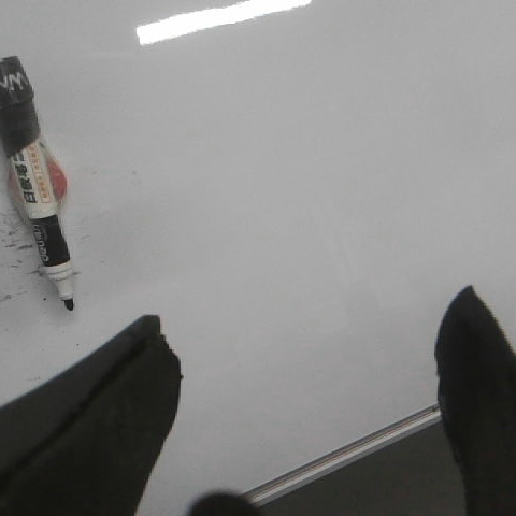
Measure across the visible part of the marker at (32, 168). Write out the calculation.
Actual span ≈ 13.7 cm
Edge pixels: (1, 59), (72, 308)
Span in the image = √((72 - 1)² + (308 - 59)²) = 259 px
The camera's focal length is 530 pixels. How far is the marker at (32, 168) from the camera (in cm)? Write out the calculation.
Depth = focal length · actual span / span in the image = 530 · 13.7 / 259 = 28.0 cm
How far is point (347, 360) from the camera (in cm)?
40.5
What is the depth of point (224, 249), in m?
0.347
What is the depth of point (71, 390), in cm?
8.2
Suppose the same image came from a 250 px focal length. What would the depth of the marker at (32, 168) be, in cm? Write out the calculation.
Depth = focal length · actual span / span in the image = 250 · 13.7 / 259 = 13.2 cm
